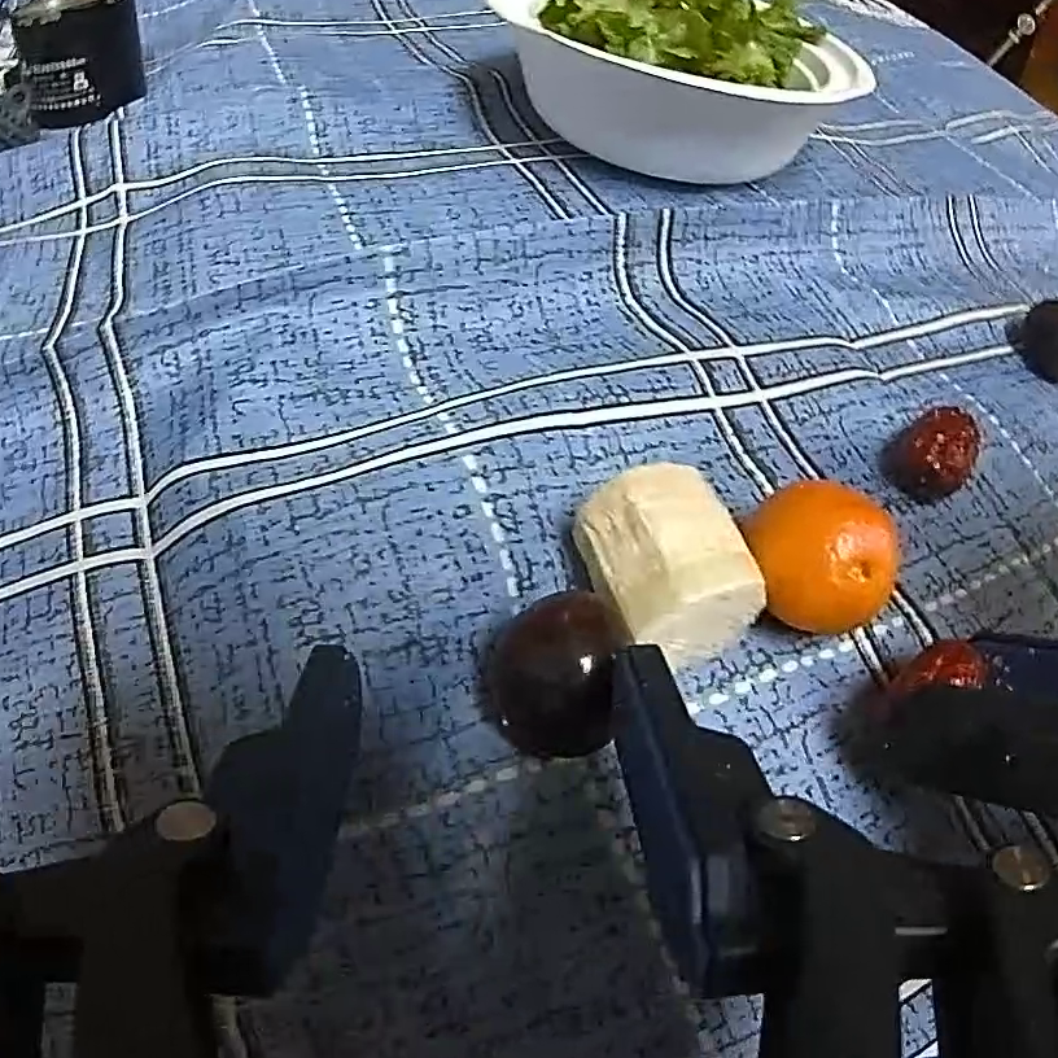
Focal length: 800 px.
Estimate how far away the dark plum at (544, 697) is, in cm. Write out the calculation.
Physical span ≈ 2.8 cm
Edges: (535, 757), (561, 592)
Apparent span = √((561 - 535)² + (757 - 592)²) = 167 px
Distance from the camera = focal length × physical span / apparent span = 800 × 2.8 / 167 = 13.4 cm
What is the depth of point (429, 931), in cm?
11.1
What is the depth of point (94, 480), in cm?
16.5
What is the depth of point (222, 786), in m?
0.09
